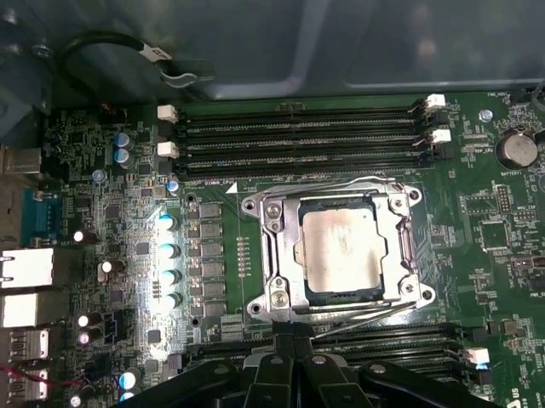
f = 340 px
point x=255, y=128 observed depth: 195 mm.
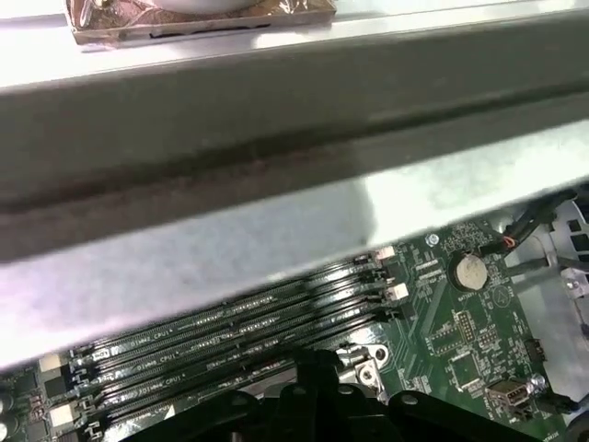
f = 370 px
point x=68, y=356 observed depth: 142 mm.
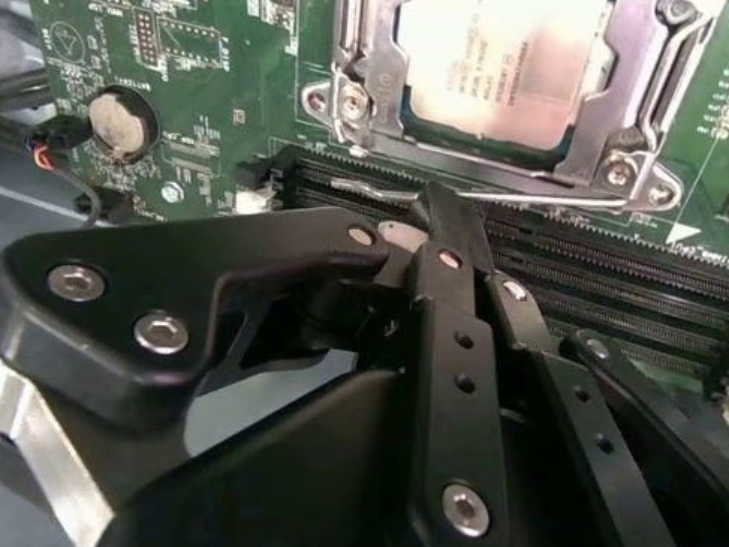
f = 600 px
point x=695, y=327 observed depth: 161 mm.
